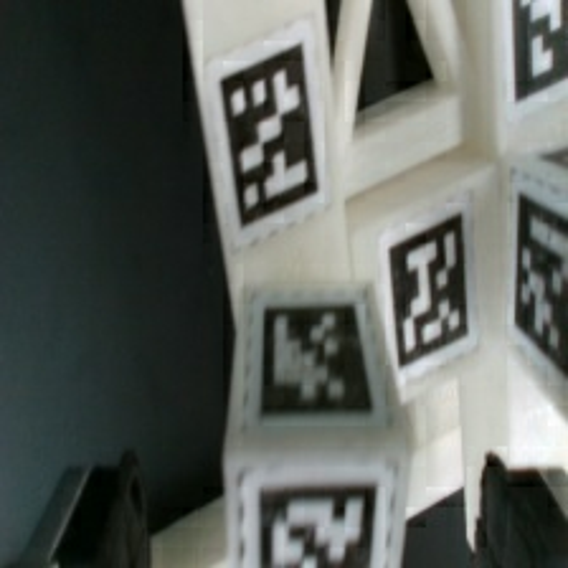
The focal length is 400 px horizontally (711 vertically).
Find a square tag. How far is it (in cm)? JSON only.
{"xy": [267, 112], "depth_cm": 9.4}
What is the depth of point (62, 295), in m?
0.192
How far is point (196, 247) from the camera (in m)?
0.196
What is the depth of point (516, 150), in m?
0.101
